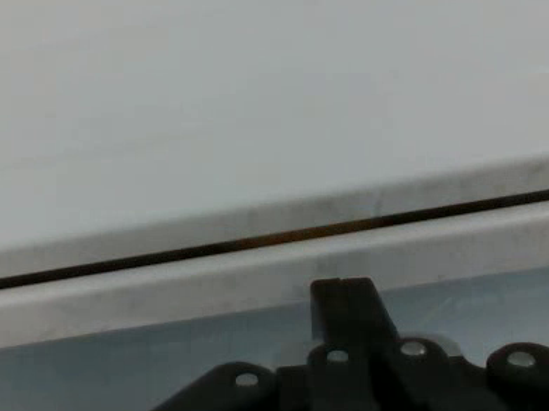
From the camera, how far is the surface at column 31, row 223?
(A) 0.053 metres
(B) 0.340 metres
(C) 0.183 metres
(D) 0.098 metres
(C)
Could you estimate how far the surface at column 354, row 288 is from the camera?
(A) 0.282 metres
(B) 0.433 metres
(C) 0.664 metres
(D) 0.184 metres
(D)
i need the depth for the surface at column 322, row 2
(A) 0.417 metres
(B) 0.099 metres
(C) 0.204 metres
(C)
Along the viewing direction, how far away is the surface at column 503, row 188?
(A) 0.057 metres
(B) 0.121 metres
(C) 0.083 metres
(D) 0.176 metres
(D)
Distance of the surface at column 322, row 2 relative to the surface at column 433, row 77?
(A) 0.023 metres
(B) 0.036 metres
(B)
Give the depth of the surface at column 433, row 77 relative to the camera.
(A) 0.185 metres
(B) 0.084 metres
(A)
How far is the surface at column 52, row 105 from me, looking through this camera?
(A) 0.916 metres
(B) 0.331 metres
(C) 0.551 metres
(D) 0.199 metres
(D)
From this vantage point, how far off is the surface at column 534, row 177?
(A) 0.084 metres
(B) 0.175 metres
(B)
